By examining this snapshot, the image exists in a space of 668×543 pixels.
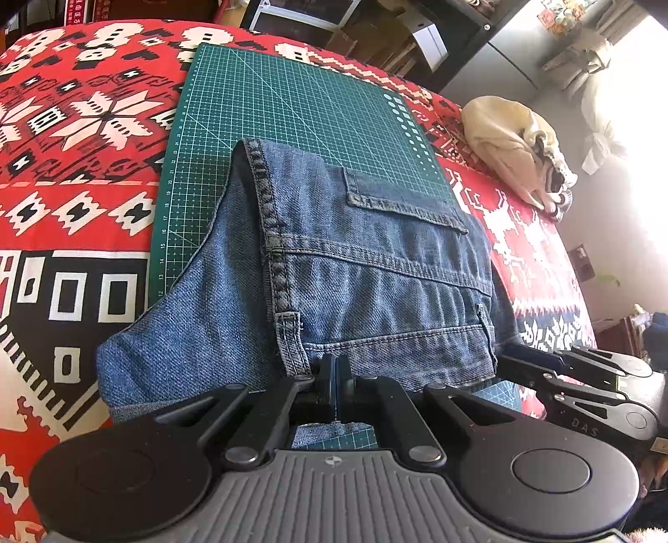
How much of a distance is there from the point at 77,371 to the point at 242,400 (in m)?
0.114

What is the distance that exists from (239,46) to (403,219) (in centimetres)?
32.2

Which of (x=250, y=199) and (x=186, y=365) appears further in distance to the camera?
(x=250, y=199)

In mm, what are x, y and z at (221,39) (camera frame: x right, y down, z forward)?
(-149, -331, 288)

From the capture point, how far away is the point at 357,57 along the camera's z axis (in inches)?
46.52

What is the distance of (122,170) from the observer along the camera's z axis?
0.172 m

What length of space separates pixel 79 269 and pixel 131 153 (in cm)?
9.9

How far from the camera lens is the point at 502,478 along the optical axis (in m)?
0.047

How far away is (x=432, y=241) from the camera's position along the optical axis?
0.774ft

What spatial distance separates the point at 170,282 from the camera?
162 millimetres

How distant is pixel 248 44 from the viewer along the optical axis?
30.8cm

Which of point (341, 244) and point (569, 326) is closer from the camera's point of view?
point (341, 244)

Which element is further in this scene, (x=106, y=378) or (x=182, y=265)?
(x=182, y=265)

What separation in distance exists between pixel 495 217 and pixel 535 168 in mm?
136

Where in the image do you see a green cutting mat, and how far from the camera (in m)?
(292, 100), 0.282 m

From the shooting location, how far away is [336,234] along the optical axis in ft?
0.632

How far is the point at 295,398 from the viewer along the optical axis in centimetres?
9.4

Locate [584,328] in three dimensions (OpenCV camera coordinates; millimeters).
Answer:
(437, 66, 409)
